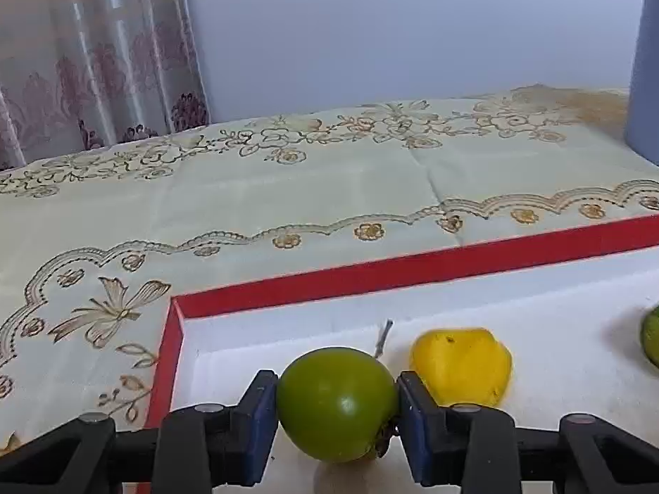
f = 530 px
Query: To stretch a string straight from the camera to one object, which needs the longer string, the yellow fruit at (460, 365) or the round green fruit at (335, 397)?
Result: the yellow fruit
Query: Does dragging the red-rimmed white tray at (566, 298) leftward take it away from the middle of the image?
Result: no
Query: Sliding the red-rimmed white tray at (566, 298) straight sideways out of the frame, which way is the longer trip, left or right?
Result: left
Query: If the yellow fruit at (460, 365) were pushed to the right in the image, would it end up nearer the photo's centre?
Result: no
